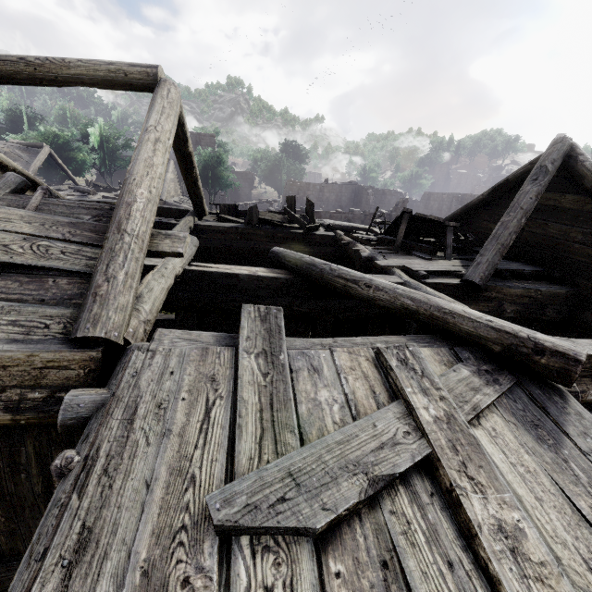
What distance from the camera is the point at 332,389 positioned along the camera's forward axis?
280cm

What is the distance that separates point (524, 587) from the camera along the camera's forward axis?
5.55 ft

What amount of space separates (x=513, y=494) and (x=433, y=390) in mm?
898

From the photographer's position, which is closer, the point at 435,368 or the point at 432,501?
the point at 432,501

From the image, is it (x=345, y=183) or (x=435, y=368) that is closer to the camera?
(x=435, y=368)

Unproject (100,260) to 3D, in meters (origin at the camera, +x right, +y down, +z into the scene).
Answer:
(-2.13, -0.39, 3.22)

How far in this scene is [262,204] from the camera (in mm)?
60875

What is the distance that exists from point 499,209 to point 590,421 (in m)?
8.12

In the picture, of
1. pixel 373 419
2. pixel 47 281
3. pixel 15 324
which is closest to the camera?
pixel 373 419

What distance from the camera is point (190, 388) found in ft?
8.43

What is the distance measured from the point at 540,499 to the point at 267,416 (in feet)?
7.03

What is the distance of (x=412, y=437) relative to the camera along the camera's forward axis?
7.82 ft

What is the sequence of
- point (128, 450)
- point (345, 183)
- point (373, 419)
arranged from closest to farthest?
point (128, 450) → point (373, 419) → point (345, 183)

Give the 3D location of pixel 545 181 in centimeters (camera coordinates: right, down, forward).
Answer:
(569, -261, 675)

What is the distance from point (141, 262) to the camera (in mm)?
3496

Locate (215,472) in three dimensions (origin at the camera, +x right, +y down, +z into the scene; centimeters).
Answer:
(-55, 121, 203)

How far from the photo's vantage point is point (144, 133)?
448 cm

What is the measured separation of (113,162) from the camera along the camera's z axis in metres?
34.4

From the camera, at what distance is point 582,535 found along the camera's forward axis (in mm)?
2057

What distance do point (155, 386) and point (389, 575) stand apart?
6.98 ft

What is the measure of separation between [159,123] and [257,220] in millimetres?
4126

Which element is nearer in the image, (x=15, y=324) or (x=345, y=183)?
(x=15, y=324)

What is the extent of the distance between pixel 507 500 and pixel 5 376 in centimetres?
428
